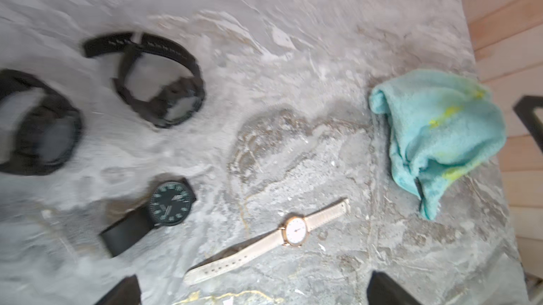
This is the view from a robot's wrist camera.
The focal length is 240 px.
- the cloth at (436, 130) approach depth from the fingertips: 21.9 centimetres
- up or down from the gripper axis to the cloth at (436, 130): down
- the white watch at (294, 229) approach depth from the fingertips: 14.4 centimetres
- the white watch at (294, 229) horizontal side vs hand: right
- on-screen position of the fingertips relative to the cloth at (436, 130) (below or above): below
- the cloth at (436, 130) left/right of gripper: right
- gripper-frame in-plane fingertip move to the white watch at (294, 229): right 4.7 centimetres; down 11.4 centimetres
